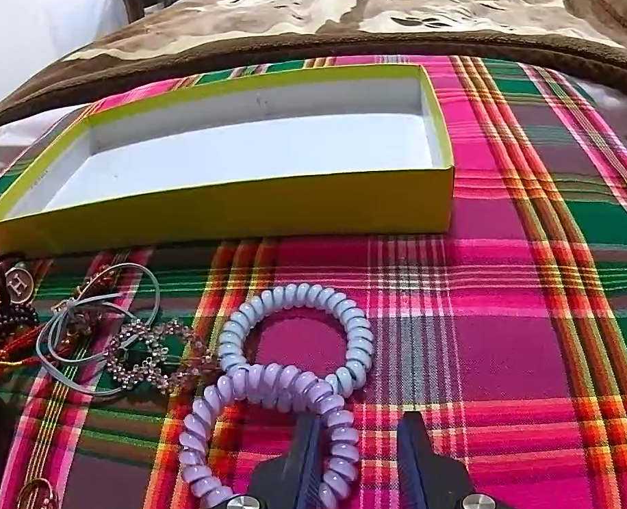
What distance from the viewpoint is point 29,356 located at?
0.161 meters

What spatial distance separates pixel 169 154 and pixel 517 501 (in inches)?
11.20

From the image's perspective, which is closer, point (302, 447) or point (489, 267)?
point (302, 447)

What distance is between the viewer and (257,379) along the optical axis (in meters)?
0.127

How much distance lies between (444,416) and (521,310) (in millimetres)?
55

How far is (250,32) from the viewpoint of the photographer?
2.634ft

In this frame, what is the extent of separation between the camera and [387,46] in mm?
494

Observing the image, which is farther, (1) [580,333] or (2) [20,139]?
(2) [20,139]

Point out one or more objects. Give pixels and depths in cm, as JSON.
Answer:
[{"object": "pale blue coil", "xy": [297, 306], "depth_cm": 16.2}, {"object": "purple coil", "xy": [222, 436], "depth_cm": 12.6}, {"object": "brown blanket", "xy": [426, 11], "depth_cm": 89.7}]

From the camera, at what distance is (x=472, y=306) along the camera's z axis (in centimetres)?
15.2

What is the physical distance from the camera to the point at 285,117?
0.969 feet

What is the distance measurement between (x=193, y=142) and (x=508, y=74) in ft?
0.895

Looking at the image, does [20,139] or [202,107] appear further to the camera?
[20,139]

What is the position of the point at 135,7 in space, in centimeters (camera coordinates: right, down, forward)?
(-110.0, -153.9, 209.2)

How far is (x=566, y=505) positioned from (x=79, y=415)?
0.576 feet

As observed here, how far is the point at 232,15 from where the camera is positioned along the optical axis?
0.997 meters

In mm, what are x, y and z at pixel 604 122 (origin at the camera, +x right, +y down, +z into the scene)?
(214, -110, 254)

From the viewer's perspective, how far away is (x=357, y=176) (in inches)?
6.56
